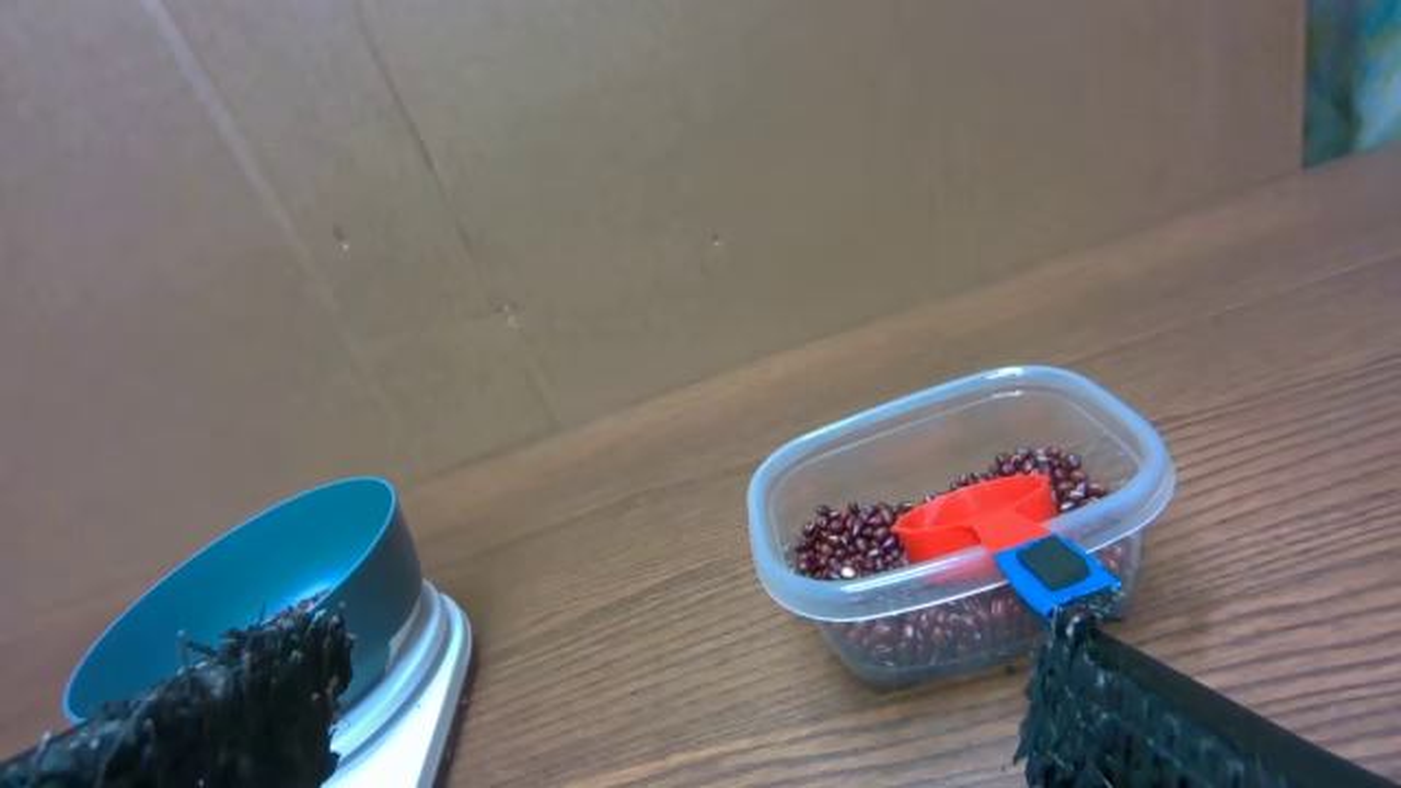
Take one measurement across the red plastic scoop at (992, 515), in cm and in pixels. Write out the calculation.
Physical size ≈ 6.2 cm
Endpoints: (901, 541), (1053, 498)
Size in the image = √((1053 - 901)² + (541 - 498)²) = 158 px
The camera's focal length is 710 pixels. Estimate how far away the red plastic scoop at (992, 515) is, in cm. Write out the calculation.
Depth = focal length × physical size / size in the image = 710 × 6.2 / 158 = 27.9 cm
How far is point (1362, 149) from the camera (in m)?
0.60
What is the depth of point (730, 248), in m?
0.59
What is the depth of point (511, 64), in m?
0.53
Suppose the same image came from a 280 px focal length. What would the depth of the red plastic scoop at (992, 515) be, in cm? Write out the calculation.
Depth = focal length × physical size / size in the image = 280 × 6.2 / 158 = 11.0 cm
